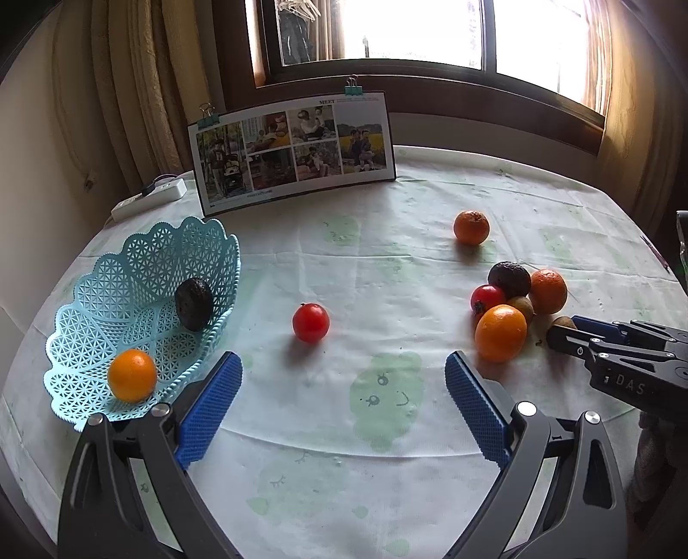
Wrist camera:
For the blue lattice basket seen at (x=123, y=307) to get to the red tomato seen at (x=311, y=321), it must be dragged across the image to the right.
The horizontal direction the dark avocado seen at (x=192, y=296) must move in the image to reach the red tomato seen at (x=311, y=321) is right.
